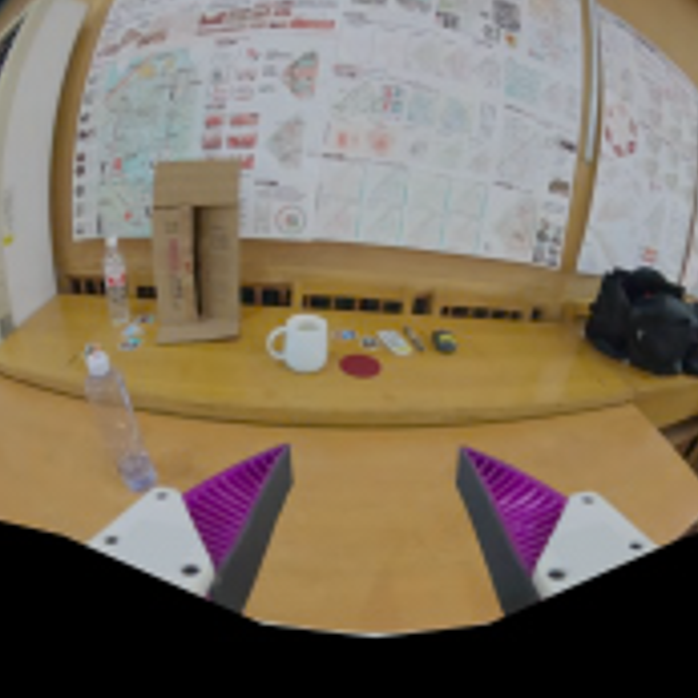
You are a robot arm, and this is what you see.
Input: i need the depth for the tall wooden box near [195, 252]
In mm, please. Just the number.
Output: 800
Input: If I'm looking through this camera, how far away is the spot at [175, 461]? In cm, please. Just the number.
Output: 52.7
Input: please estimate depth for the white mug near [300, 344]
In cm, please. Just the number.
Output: 68.6
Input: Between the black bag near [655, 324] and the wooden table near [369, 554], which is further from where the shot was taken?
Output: black bag
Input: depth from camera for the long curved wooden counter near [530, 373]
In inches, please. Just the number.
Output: 31.4
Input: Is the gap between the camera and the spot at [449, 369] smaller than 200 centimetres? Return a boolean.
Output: True
